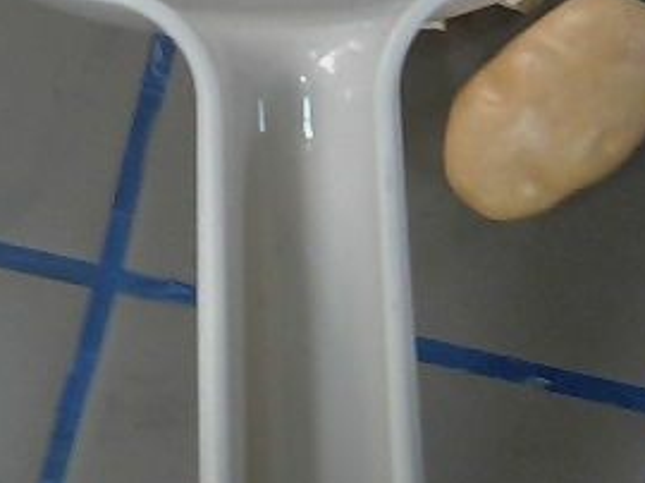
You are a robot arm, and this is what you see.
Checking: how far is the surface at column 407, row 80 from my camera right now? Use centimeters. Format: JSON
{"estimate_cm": 43.9}

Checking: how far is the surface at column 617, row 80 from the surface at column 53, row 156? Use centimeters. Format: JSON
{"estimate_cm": 20.9}

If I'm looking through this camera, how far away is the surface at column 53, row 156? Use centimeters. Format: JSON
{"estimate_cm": 42.4}

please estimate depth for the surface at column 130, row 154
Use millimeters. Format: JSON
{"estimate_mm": 428}

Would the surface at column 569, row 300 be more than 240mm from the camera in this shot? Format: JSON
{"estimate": true}

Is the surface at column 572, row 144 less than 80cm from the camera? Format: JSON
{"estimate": true}

